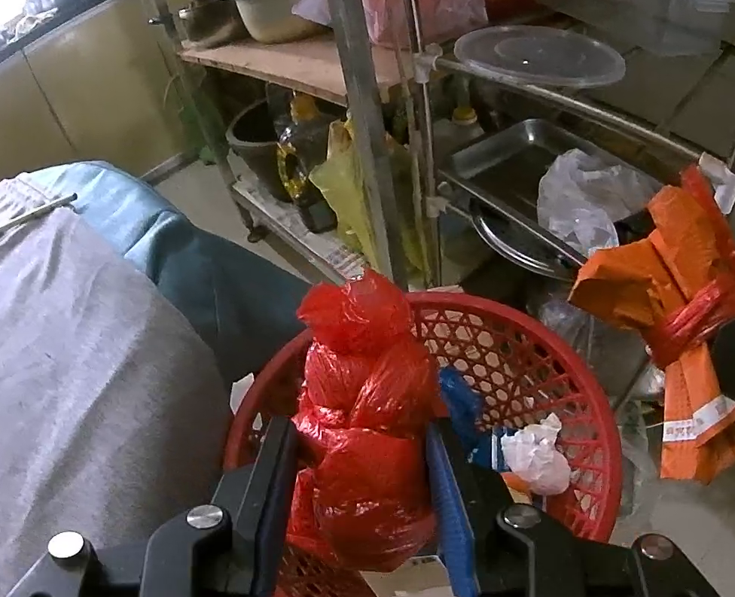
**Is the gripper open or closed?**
The gripper is partly open, with its jaws on either side of a red plastic bundle.

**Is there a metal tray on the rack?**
Yes, there is a metal tray on the rack.

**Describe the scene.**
A gripper holds a red plastic bundle over a red woven basket containing crumpled litter. Behind it are metal racks and shelves with trays, bottles, pots and plastic bags. Grey and blue fabric is on the left, and a folded orange item tied with red plastic is on the right.

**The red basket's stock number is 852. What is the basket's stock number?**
The basket's stock number is 852.

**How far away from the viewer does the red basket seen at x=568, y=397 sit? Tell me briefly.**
The camera is 27.6 cm from the red basket seen at x=568, y=397.

